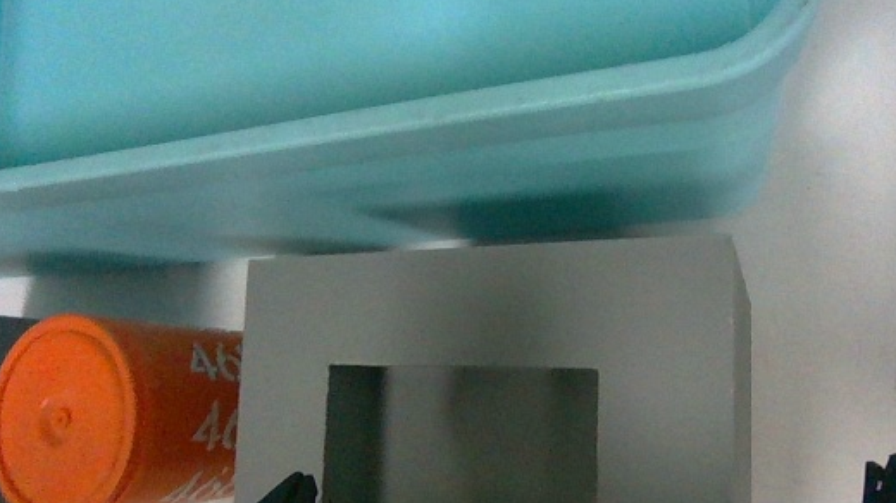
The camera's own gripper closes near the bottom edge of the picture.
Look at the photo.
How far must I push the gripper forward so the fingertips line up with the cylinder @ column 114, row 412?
Approx. 4.0 centimeters.
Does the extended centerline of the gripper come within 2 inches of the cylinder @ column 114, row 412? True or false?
False
